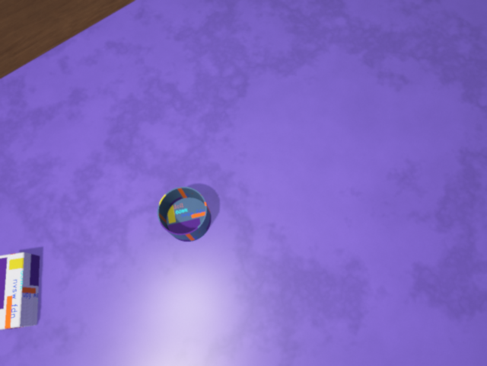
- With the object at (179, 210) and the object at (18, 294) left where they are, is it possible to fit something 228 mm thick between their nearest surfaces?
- no
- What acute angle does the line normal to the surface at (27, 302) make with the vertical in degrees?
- 90°
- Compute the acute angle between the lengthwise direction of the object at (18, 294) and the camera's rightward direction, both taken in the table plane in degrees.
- 82°
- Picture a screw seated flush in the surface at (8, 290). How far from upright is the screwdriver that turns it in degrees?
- 0°
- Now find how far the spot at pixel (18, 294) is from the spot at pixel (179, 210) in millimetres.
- 160 mm
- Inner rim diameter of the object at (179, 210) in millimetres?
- 44 mm
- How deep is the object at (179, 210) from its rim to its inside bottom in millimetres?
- 32 mm
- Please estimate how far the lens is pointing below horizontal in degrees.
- 71°
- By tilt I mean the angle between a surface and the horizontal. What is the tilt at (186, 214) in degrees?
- 0°
